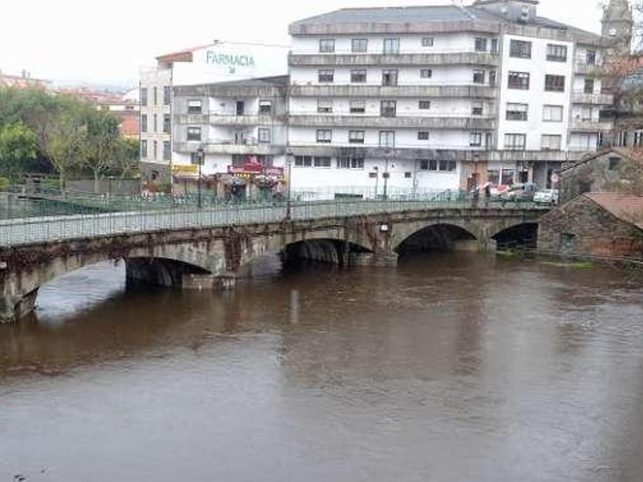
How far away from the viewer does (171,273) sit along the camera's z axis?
4065 centimetres

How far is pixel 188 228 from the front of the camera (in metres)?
37.8

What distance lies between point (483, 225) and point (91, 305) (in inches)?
1044

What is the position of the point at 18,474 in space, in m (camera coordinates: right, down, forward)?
(-6.58, 5.08, 19.47)

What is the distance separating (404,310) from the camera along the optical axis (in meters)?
37.8

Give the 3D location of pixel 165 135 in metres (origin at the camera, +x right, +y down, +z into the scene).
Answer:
(-12.73, -8.60, 74.33)

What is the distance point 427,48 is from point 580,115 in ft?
45.4

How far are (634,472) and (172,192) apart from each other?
175 feet

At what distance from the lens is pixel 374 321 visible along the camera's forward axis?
35539mm

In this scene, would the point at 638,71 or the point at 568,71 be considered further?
the point at 568,71

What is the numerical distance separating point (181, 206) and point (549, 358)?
22.1 meters

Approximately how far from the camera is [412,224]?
2000 inches

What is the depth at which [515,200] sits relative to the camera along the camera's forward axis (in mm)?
57044

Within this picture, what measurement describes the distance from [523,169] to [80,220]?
4139cm

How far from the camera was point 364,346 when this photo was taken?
31.6m

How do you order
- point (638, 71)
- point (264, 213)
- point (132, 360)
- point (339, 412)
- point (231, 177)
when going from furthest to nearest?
point (231, 177)
point (638, 71)
point (264, 213)
point (132, 360)
point (339, 412)

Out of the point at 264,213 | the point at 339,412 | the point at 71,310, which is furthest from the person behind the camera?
the point at 264,213

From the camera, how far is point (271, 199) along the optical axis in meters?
53.8

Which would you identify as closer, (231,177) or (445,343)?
(445,343)

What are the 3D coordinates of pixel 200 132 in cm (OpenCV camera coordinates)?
(-932, -834, 6997)

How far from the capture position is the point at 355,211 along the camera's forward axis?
48.2 meters

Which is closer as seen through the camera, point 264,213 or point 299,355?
point 299,355

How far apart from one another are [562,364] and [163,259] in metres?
17.8
